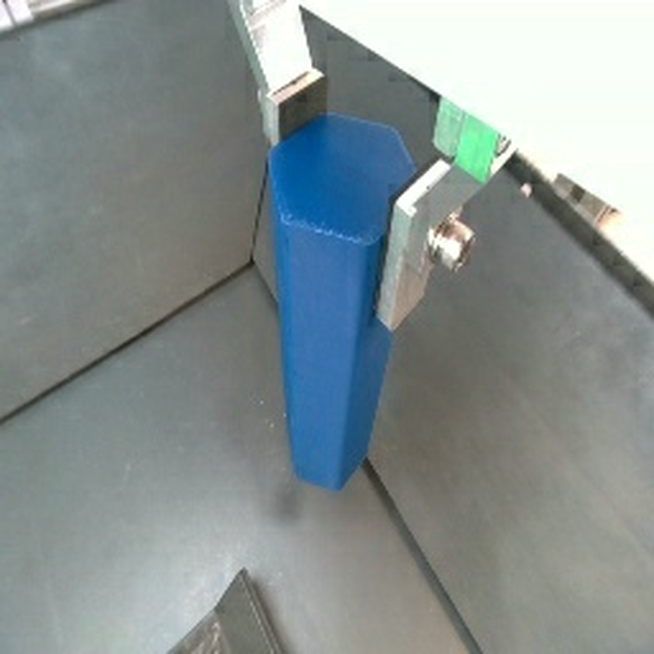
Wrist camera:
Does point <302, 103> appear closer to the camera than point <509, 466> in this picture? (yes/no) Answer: Yes.
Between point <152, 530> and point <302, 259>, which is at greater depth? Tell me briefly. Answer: Point <152, 530>, by depth.
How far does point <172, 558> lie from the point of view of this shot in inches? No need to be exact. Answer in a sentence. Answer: Point <172, 558> sits about 12 in away.
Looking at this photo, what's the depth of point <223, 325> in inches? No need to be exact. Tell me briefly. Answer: 16 in from the camera.
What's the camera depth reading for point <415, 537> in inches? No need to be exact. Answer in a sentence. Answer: It's roughly 12 in from the lens.
